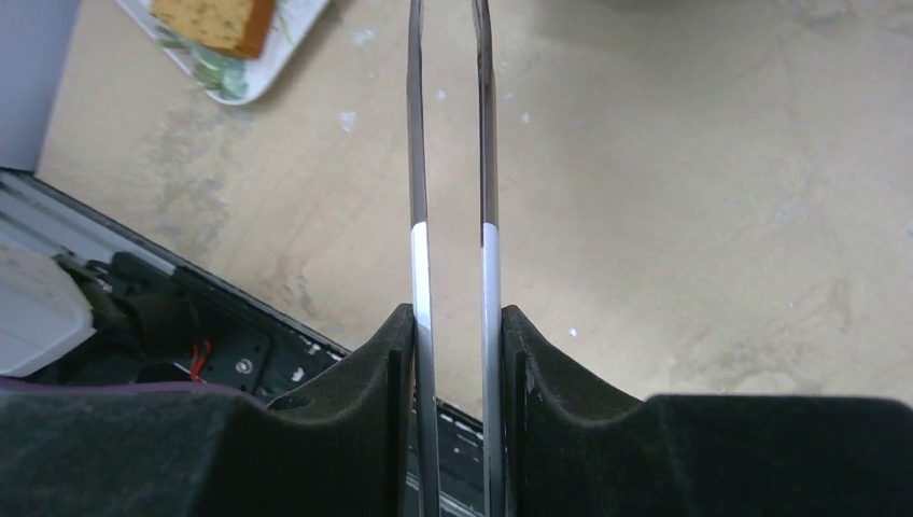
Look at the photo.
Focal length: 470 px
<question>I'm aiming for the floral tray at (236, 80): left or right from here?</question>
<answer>left</answer>
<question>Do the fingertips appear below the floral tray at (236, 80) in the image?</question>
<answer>yes</answer>
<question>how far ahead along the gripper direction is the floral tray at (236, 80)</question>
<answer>12.2 inches</answer>
